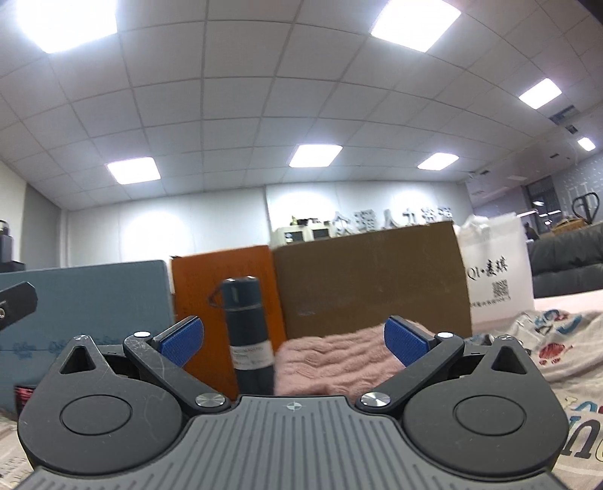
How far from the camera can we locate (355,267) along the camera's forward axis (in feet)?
1.726

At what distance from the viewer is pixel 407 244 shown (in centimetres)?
54.2

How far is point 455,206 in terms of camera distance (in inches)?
196.61

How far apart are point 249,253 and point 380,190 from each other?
14.837 feet

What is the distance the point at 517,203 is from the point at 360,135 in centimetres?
442.5

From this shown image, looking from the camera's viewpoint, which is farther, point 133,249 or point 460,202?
point 460,202

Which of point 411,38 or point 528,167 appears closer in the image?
point 411,38

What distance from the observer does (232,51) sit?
5.298ft

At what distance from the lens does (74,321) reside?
341mm

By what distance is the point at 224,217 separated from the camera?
4014mm

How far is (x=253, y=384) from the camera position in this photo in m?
0.393

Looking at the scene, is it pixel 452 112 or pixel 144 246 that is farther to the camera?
pixel 144 246

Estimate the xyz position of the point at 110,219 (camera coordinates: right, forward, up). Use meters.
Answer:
(-2.826, 3.592, 0.451)

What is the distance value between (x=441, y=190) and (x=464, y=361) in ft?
19.148

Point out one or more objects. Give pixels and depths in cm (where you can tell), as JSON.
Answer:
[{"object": "brown cardboard box", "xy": [372, 279], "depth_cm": 52.3}, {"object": "folded pink knitted sweater", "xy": [332, 362], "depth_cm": 29.5}, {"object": "white bag", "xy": [497, 279], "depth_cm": 56.4}, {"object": "printed light garment", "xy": [557, 346]}, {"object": "orange box", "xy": [203, 286], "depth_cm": 48.9}, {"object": "vacuum bottle", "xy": [247, 332], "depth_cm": 40.7}]

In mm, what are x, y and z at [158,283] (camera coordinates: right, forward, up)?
(-229, 426, -56)

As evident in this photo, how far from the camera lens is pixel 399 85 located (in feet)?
7.287

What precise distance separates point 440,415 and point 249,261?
475 millimetres
